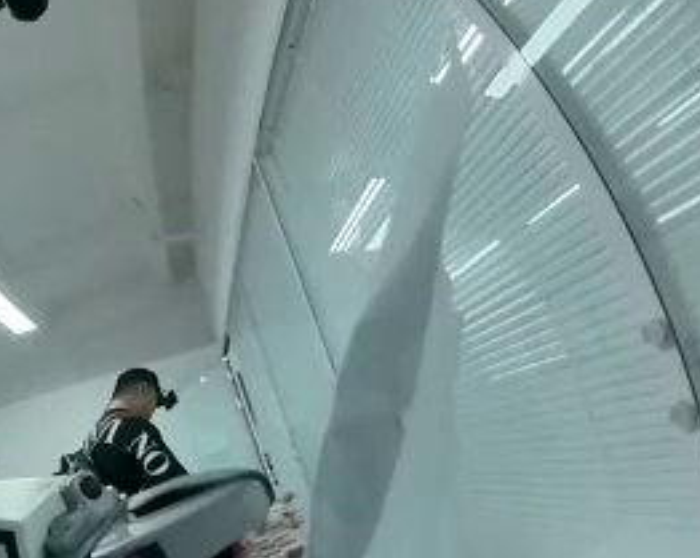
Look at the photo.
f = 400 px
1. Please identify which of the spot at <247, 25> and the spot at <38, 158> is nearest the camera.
spot at <247, 25>
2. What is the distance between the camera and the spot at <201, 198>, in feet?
8.9
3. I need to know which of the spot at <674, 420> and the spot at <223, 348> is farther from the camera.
spot at <223, 348>
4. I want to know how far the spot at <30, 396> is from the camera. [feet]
9.9
